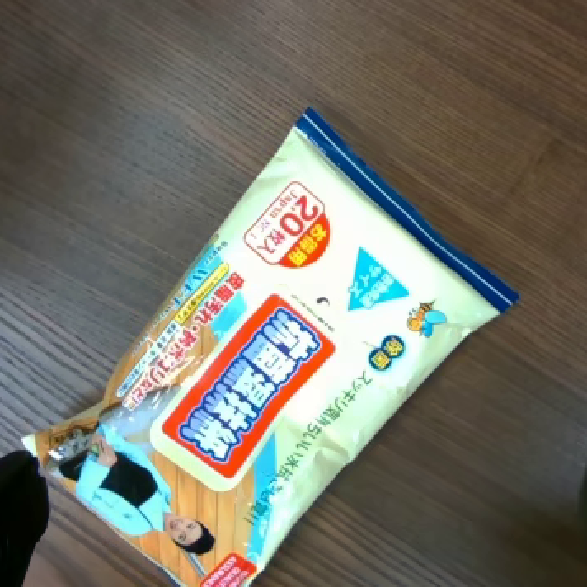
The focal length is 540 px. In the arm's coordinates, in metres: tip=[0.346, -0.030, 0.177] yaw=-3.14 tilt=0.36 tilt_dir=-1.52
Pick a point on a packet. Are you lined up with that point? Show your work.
Packet: pixel (325, 300)
Spot straight below the gripper: (315, 329)
Error right in the image ≈ 0.004 m
Error up in the image ≈ 0.014 m
Image right, in the arm's axes = (cos(yaw), sin(yaw)) = (cos(-3.14), sin(-3.14)) = (-1.000, -0.002)
Image up, in the arm's axes = (-sin(yaw), cos(yaw)) = (0.002, -1.000)
Move = error right × image right + error up × image up = 0.004 × (-1.000, -0.002) + 0.014 × (0.002, -1.000) = (-0.004, -0.014) m
Goal = tip + move = (0.346, -0.030) + (-0.004, -0.014) = (0.342, -0.044) m
Distance to move = √((-0.004)² + (-0.014)²) = 0.015 m
Lined up (within 0.02 m)? 0.015 < 0.02, so yes
